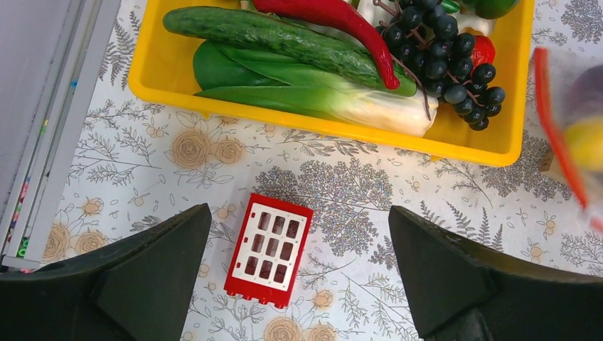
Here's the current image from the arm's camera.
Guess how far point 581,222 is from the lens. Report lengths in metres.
~0.349 m

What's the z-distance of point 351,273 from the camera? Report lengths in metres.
~0.327 m

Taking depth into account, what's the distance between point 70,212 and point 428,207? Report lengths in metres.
~0.384 m

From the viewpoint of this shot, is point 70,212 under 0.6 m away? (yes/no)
yes

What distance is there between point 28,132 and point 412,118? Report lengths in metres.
~0.410 m

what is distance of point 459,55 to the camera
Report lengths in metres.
~0.269 m

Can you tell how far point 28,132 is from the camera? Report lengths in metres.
~0.334 m

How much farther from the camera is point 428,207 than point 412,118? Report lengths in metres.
~0.048 m

